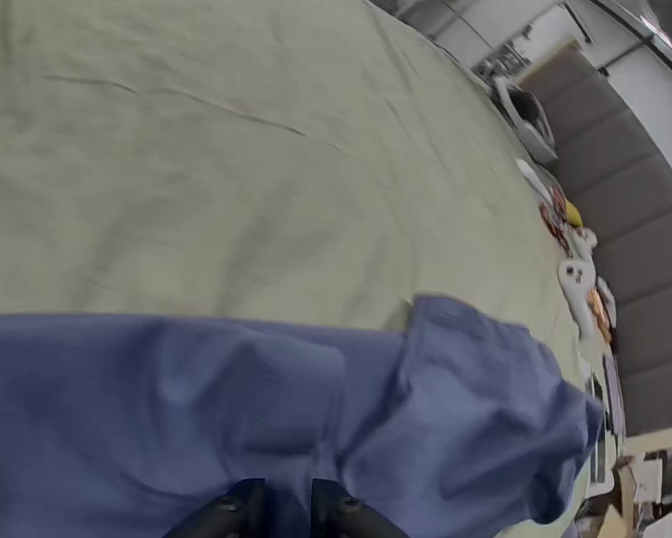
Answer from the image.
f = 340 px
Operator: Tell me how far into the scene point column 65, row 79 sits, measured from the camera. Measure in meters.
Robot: 0.134 m
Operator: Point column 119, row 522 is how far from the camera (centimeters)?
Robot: 7.4 cm
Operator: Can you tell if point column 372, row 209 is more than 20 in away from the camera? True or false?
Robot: False
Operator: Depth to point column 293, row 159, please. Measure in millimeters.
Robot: 203 mm
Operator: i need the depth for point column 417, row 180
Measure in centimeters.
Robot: 29.2 cm
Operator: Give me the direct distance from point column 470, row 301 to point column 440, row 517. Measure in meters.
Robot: 0.164 m
